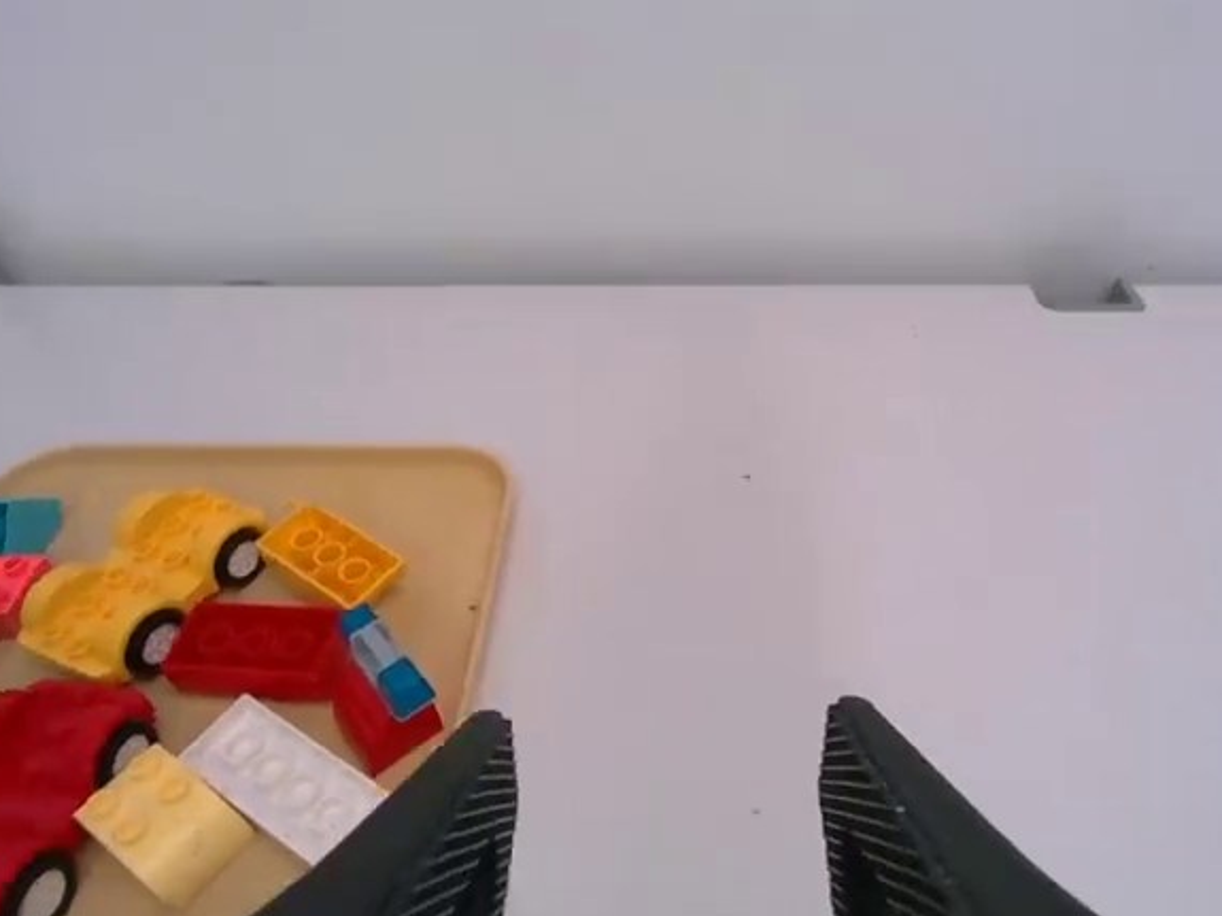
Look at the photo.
If the photo were flipped vertically, which side would the yellow brick at [154, 817] be on, right or left?
Options: left | right
left
Suppose a fan blew on the yellow car at [107, 619] from the side that faces the centre of the picture. Which way would it get pushed, left or right?
Options: left | right
left
